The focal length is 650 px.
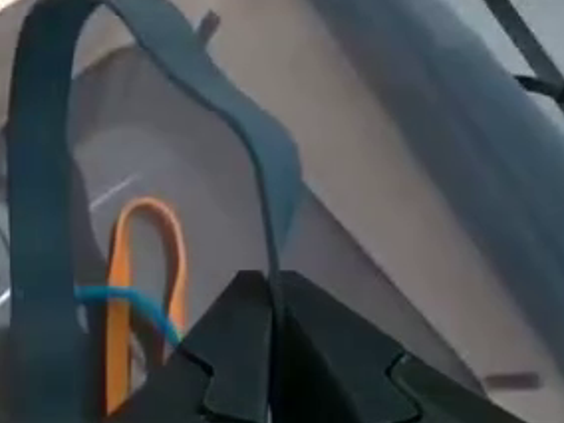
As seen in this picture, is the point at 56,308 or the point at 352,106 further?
the point at 352,106

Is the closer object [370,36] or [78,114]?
[78,114]

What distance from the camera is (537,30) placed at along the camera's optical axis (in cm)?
153.3

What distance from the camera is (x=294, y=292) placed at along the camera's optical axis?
0.10 m

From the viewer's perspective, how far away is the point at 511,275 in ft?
0.73

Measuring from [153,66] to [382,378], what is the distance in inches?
5.84

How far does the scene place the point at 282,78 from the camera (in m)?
0.21

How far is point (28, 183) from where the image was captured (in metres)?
0.17

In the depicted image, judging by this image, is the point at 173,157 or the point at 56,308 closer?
the point at 56,308

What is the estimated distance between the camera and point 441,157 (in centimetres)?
22.2

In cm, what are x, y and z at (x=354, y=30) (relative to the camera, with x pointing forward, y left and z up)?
(22.4, -2.4, 6.3)

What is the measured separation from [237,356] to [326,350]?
11mm

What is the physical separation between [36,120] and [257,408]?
13.8 centimetres

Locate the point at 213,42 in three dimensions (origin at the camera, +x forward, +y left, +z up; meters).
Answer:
(0.203, 0.022, 0.054)

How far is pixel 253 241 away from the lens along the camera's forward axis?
0.20 m

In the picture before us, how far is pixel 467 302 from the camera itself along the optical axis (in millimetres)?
215

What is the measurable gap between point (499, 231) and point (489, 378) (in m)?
0.05

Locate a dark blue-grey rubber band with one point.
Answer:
(52, 62)
